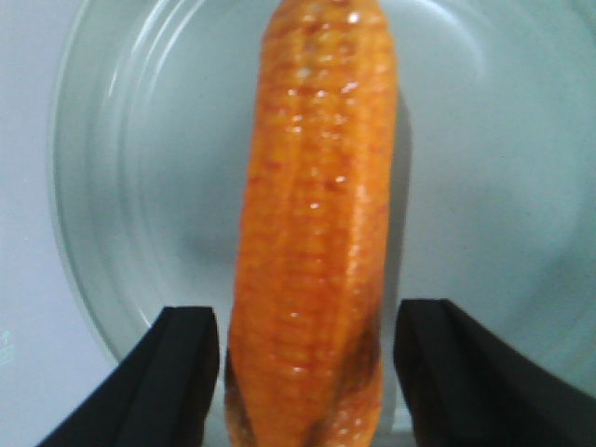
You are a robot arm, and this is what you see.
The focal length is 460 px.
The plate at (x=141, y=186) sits 17.1 cm from the camera.
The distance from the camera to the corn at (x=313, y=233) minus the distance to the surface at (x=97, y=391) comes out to 3.4 cm.
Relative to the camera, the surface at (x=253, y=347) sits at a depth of 12.1 cm.
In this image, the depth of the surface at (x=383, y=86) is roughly 11.7 cm.
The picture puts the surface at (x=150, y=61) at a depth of 16.2 cm.
